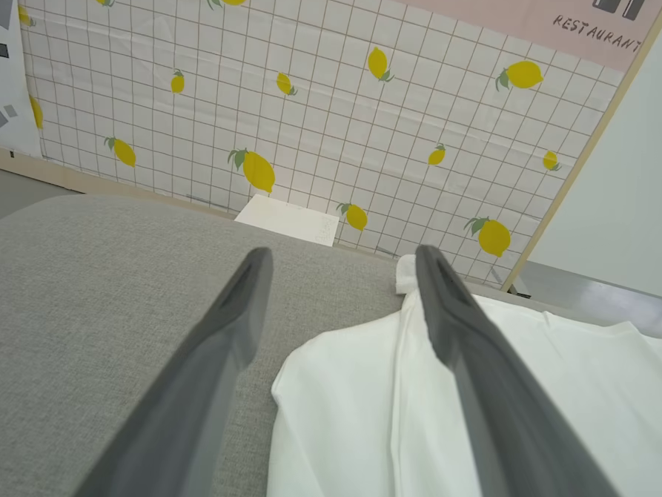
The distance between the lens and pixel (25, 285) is 10 inches.
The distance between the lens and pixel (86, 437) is 7 inches.
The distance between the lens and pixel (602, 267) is 41 inches.
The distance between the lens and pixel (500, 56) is 26 inches.
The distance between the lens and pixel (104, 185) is 36 inches.
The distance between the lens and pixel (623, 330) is 15 inches.
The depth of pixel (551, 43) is 25 inches.
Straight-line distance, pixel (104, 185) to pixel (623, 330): 42 inches.
